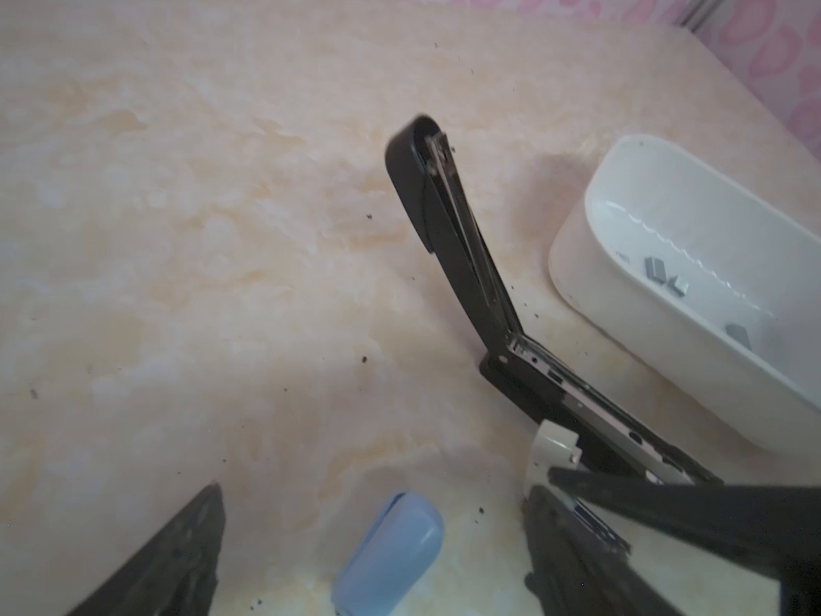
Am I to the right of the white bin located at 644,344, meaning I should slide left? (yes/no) No.
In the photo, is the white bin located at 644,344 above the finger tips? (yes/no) Yes.
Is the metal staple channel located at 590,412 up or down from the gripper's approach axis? Down.
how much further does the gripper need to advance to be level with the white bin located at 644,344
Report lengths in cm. 15.3 centimetres.
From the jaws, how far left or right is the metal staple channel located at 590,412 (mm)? Right: 136 millimetres.
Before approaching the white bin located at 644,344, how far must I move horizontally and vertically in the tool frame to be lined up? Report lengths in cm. Right: 20.2 centimetres, then down: 5.1 centimetres.
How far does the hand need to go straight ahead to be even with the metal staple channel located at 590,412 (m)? 0.101 metres.
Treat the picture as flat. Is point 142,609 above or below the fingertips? Below.
